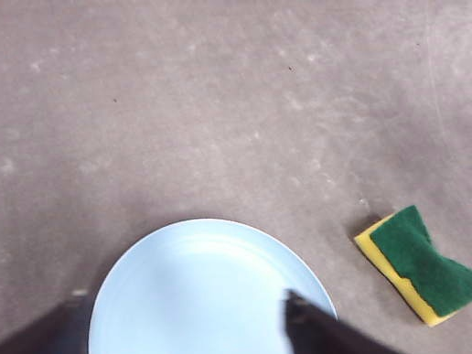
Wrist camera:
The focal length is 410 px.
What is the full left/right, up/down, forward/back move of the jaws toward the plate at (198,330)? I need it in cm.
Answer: right 0.8 centimeters / down 13.1 centimeters / forward 18.0 centimeters
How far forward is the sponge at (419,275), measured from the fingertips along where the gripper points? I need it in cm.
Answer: approx. 23.4 centimeters
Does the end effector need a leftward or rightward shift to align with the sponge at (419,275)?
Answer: right
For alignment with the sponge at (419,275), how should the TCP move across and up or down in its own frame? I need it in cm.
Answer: right 21.1 centimeters / down 11.0 centimeters
